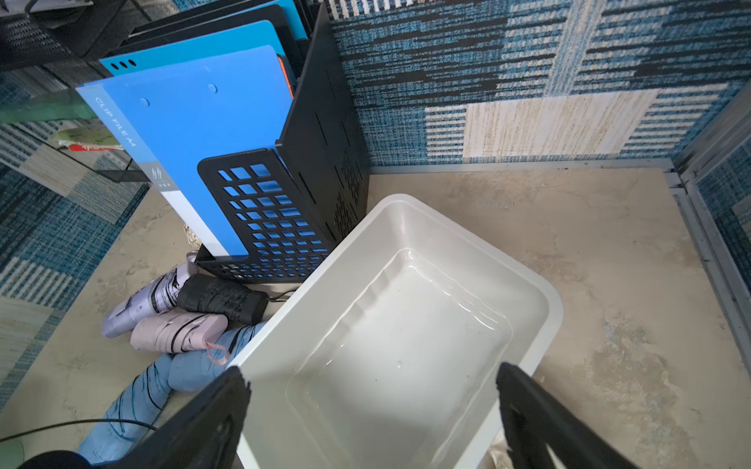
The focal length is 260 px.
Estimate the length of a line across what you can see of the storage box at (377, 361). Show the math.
Actual size ≈ 22.4 cm
Edge pixels: (284, 304), (495, 435)
Apparent size = √((495 − 284)² + (435 − 304)²) = 248 px
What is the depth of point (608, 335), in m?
0.336
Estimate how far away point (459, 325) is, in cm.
37.9
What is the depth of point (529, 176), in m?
0.474
